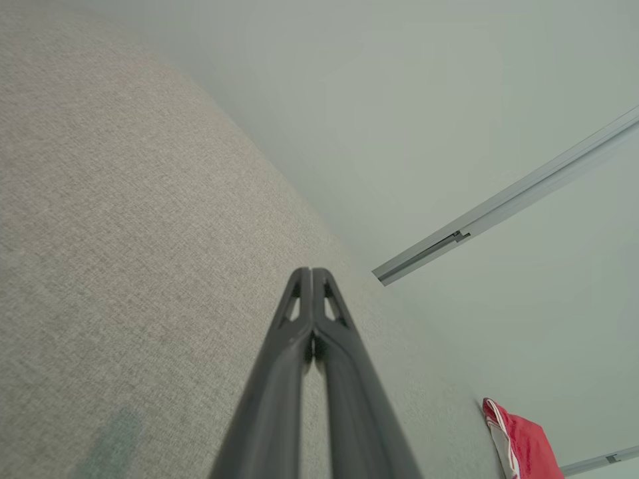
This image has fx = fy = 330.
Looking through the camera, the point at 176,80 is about 387 millimeters away.
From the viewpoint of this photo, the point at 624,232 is 723 millimeters away.
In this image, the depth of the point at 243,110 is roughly 708 millimeters.
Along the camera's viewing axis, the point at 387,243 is 809 millimeters out.
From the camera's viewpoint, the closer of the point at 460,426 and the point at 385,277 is the point at 460,426.
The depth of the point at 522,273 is 807 millimeters.
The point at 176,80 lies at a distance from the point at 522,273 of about 844 millimeters.
